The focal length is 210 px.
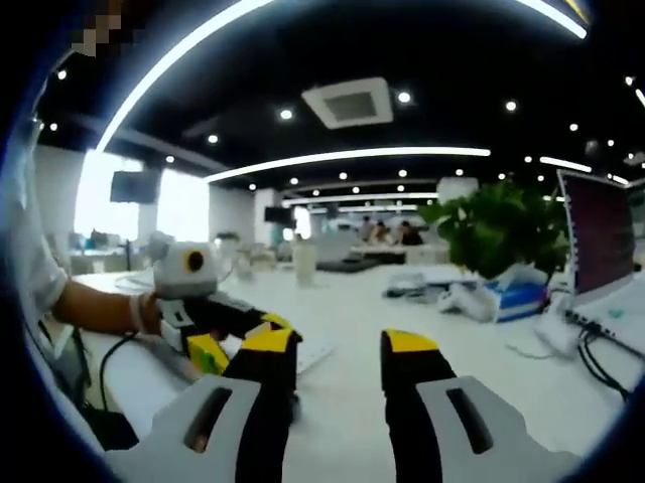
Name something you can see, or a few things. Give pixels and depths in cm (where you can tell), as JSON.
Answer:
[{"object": "screen", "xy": [600, 236]}, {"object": "potted green plant", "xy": [504, 226], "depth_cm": 31.5}]

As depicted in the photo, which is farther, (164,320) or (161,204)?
(161,204)

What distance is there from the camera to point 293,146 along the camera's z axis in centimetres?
416.7

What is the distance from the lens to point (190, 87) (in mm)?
1915

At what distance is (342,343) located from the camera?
0.283 metres

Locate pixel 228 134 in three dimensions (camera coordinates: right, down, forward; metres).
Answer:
(-2.029, -1.908, 3.429)

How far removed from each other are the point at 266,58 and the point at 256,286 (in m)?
2.490

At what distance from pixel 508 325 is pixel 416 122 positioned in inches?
147.00

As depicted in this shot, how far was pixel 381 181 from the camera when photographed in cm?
525.4

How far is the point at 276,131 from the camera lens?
3.532 m

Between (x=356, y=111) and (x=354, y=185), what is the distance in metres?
2.771

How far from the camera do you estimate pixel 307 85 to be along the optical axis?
228.9 cm

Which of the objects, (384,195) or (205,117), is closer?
(205,117)

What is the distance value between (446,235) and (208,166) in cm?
546.6

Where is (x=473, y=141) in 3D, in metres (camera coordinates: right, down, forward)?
(2.788, -1.863, 3.362)

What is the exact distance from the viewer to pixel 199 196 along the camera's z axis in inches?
184.59

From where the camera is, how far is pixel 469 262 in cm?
37.3

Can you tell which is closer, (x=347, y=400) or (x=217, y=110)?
(x=347, y=400)
